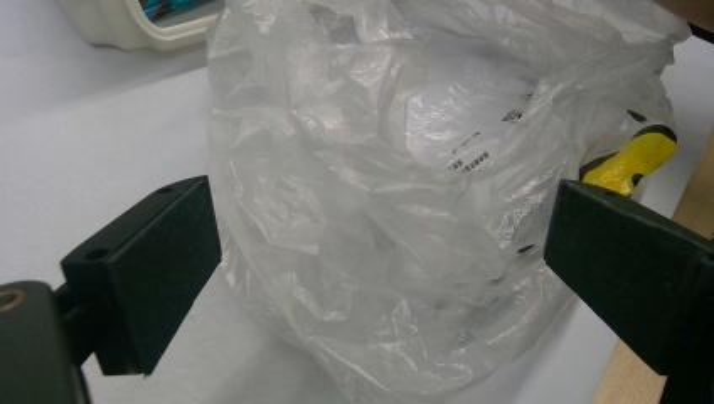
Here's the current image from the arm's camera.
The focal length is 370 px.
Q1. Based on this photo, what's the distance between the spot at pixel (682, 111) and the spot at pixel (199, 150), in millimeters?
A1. 371 mm.

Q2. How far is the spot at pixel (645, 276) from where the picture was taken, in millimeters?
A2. 67 mm.

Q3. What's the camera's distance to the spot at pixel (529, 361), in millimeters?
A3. 154 mm.

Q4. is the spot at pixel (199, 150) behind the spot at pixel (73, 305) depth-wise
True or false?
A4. True.

